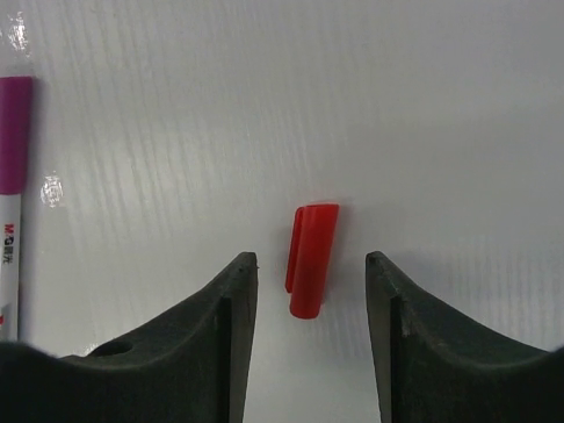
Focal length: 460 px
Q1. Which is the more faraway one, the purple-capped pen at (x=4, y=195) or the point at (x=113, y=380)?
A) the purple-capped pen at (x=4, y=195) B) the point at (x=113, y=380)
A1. A) the purple-capped pen at (x=4, y=195)

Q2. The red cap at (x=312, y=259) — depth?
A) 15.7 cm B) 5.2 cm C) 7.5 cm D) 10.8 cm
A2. A) 15.7 cm

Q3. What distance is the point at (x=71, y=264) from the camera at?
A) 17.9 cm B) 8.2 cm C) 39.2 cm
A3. A) 17.9 cm

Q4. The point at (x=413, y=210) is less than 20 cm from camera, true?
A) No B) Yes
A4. B) Yes

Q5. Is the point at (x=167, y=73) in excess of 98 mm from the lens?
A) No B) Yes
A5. B) Yes

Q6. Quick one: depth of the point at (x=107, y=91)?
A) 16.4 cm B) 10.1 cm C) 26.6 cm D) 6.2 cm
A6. A) 16.4 cm

